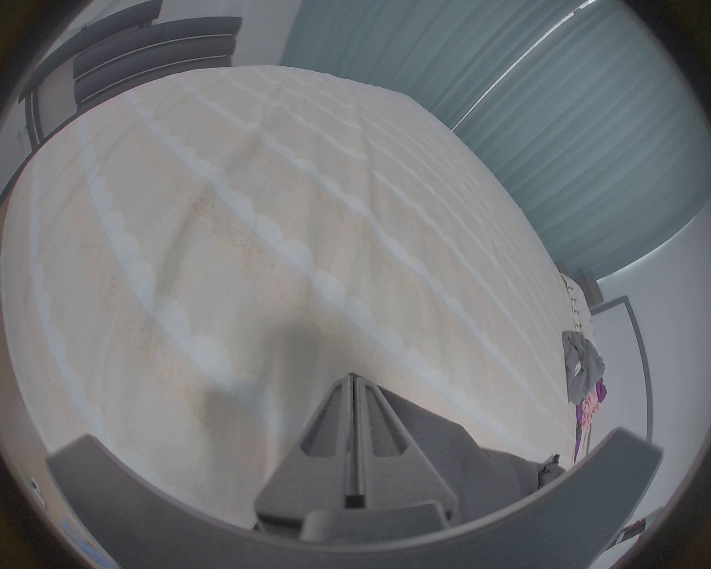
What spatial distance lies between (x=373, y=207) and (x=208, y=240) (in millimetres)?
140

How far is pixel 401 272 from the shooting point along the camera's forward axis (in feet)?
0.526

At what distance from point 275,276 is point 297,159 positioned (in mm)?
123

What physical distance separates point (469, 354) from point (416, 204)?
0.178m

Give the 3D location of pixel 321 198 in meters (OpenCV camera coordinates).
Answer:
(-0.026, -0.072, 0.150)

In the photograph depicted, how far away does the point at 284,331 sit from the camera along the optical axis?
0.101 m

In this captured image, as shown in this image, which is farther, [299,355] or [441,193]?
[441,193]

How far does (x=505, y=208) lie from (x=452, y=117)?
0.933 m

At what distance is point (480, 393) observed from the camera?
151mm

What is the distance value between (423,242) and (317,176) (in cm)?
12.3

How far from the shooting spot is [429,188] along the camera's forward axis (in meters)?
0.257

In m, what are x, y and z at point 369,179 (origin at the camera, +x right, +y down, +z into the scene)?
(0.017, -0.115, 0.193)

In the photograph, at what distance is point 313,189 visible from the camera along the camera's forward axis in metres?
0.150

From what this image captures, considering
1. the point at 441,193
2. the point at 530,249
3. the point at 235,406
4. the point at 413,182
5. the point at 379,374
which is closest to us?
the point at 235,406

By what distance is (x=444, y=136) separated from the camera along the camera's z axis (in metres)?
0.570

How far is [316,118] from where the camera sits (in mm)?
210

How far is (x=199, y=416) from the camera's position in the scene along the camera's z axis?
65mm

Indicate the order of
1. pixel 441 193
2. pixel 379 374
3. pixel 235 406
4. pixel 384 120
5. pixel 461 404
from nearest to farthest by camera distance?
pixel 235 406
pixel 379 374
pixel 461 404
pixel 441 193
pixel 384 120

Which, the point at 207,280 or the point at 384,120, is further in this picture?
the point at 384,120

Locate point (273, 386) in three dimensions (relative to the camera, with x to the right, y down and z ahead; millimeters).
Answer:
(-41, 53, 88)

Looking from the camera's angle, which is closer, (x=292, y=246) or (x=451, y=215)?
(x=292, y=246)

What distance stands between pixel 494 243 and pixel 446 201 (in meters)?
0.136

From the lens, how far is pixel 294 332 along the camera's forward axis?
0.103 m
